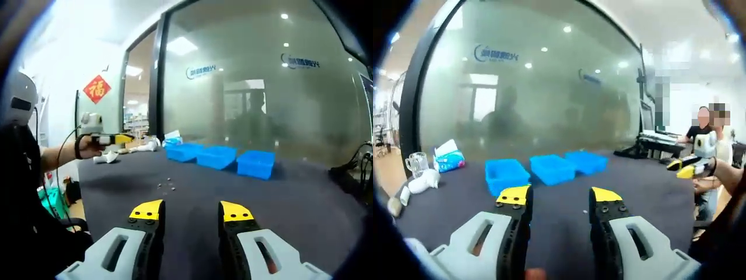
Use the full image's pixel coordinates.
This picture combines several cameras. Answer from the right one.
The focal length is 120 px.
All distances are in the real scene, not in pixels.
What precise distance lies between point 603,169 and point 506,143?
1.504 ft

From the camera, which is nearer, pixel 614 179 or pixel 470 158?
pixel 614 179

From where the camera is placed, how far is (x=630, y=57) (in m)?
1.138

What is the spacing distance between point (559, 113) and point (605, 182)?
450 millimetres

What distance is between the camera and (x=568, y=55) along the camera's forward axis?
0.674 meters

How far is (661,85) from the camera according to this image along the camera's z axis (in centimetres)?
90.4

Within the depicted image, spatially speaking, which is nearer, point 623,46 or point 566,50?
point 566,50

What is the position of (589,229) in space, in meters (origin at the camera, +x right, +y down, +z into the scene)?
(0.049, 0.178, 0.180)

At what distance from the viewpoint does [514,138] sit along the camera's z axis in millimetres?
566

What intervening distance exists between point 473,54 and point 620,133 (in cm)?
125.8

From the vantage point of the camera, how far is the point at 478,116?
45.4cm

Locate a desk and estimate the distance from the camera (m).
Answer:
(645, 195), 0.272 m

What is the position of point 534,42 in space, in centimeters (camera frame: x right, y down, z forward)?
(-16.5, -52.2, 54.2)

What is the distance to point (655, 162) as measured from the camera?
0.573 meters

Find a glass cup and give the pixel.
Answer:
(415, 164)

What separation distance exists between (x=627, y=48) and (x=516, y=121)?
5.070 feet

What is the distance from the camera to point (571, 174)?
407mm

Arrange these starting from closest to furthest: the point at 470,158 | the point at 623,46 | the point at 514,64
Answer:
the point at 470,158, the point at 514,64, the point at 623,46

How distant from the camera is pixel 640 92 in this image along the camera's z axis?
869 mm

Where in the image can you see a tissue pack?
(448, 160)
